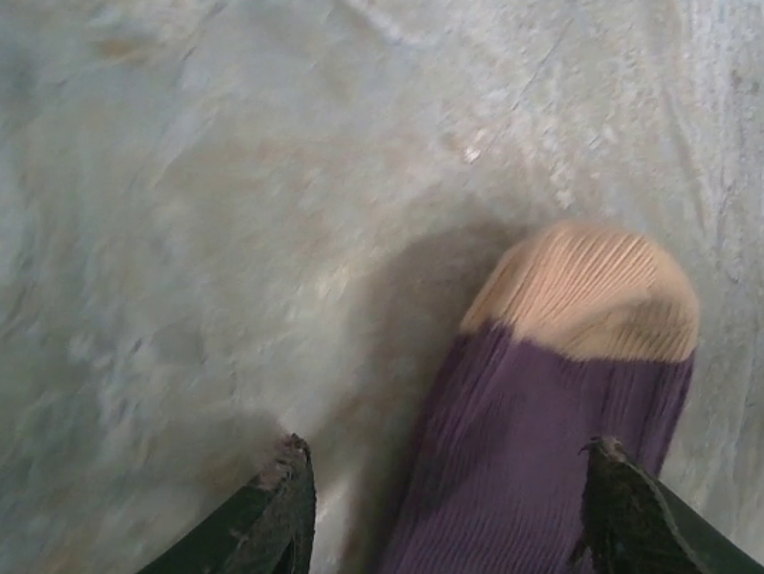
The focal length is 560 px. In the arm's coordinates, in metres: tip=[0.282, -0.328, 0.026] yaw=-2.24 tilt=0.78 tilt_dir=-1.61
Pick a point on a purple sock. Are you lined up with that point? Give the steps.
Purple sock: pixel (537, 486)
Where the gripper would land if lowered straight down: (394, 446)
Gap right in the image ≈ 0.033 m
Gap up in the image ≈ -0.015 m
Image right, in the arm's axes = (cos(yaw), sin(yaw)) = (cos(-2.24), sin(-2.24)) = (-0.620, -0.784)
Image up, in the arm's axes = (-sin(yaw), cos(yaw)) = (0.784, -0.620)
Move = gap right × image right + gap up × image up = 0.033 × (-0.620, -0.784) + (-0.015) × (0.784, -0.620) = (-0.032, -0.017) m
New position = tip + move = (0.282, -0.328) + (-0.032, -0.017) = (0.250, -0.345) m
Distance to move = √((-0.032)² + (-0.017)²) = 0.036 m
Lined up (within 0.02 m)? 0.036 ≥ 0.02, so no
